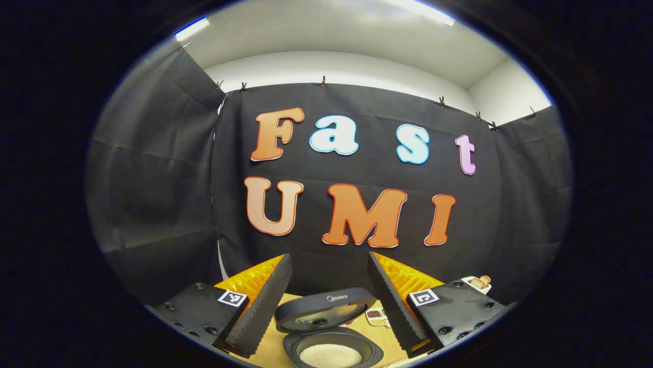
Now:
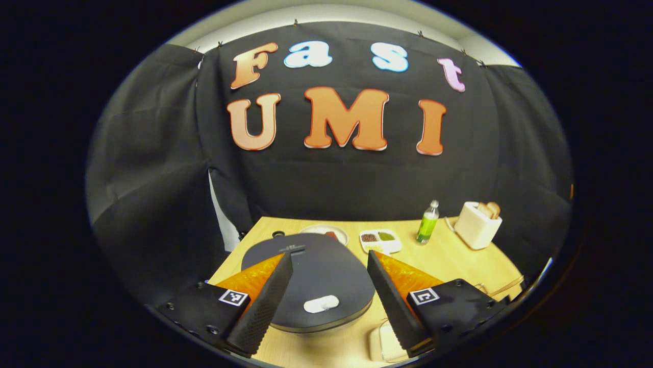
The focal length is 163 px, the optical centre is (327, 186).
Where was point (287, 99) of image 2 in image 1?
[309, 190]
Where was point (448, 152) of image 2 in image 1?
[451, 239]
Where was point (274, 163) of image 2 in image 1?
[289, 250]
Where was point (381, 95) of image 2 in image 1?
[401, 195]
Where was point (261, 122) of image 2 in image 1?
[281, 210]
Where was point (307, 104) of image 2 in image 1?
[329, 201]
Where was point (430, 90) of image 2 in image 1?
[444, 181]
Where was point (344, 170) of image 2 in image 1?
[356, 263]
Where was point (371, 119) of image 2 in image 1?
[388, 221]
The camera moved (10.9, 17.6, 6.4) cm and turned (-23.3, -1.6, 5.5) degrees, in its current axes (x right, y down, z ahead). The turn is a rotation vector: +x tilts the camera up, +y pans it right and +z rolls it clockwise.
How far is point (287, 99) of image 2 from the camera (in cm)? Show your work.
Same point in image 1: (309, 190)
Lens distortion: too large to triangulate
Depth by eye ~ 61.5 cm
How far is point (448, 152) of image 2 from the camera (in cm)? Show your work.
Same point in image 1: (451, 239)
Lens distortion: too large to triangulate
Depth by eye ~ 63.5 cm
